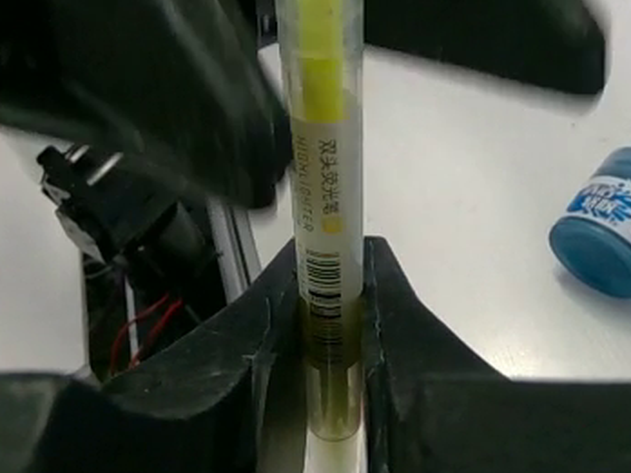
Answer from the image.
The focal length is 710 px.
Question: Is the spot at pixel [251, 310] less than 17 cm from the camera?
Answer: yes

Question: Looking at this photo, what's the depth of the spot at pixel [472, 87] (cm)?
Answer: about 58.5 cm

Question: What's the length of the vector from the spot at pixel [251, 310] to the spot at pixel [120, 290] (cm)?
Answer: about 48.7 cm

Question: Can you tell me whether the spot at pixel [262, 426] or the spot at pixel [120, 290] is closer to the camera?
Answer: the spot at pixel [262, 426]

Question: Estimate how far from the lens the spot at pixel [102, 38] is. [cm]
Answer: about 9.8 cm

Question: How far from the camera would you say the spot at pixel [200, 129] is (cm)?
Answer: about 8.0 cm

